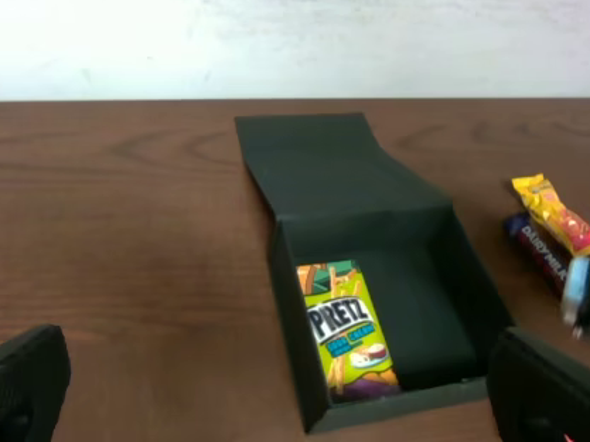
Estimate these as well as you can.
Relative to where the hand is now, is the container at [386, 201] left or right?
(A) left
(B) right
B

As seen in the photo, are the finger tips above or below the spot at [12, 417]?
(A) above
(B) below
A

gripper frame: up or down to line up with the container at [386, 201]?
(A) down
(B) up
A

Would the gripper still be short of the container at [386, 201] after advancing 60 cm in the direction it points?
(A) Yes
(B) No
B

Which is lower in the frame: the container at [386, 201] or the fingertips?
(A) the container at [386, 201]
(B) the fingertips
B

